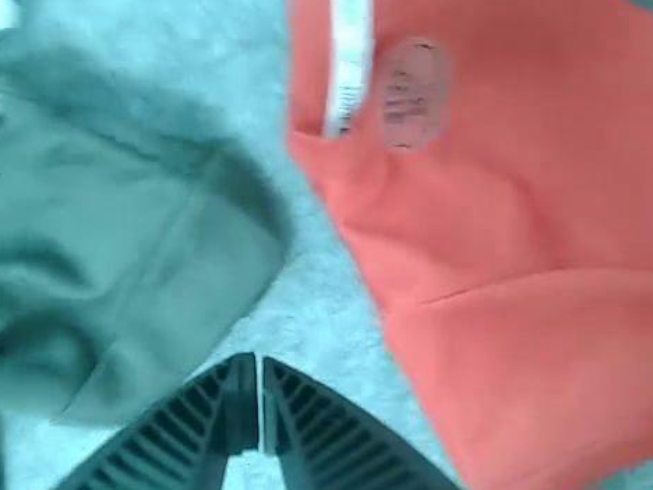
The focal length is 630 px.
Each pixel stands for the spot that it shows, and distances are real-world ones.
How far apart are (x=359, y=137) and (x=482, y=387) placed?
0.106 m

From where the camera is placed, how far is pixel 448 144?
233 millimetres

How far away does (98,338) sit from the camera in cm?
22.4

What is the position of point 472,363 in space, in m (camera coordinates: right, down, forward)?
(0.056, 0.045, 0.243)

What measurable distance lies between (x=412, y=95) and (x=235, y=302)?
0.097 m

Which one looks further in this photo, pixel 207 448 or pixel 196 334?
pixel 196 334

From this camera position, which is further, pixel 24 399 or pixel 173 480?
pixel 24 399

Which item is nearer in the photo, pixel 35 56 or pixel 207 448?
pixel 207 448

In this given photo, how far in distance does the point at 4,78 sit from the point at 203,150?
68 mm

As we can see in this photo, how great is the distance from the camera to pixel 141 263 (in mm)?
218

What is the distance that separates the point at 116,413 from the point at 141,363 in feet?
0.062

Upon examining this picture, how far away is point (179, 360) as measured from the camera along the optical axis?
22.4 cm

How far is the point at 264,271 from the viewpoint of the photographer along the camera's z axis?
8.77 inches

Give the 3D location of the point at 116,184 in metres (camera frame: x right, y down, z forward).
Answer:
(-0.071, -0.020, 0.210)

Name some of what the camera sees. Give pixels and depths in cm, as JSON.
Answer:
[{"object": "crumpled dark grey garment", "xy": [31, 264], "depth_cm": 21.3}, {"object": "red shirt", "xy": [546, 207], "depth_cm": 23.6}, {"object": "white label", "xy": [346, 52], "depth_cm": 20.8}]

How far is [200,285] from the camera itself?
221mm

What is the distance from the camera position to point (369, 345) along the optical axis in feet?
0.817

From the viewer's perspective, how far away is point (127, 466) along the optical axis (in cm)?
9.4
